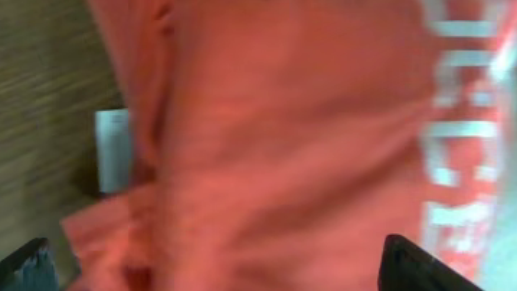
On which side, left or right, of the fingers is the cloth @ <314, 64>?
I'm going with right.
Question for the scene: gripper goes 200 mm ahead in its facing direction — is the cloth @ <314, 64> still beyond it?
No
